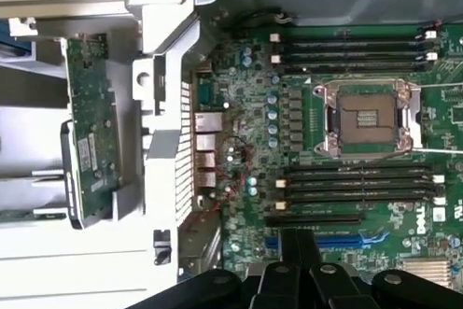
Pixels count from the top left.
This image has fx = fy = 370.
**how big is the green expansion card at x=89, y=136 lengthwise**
About 155 mm.

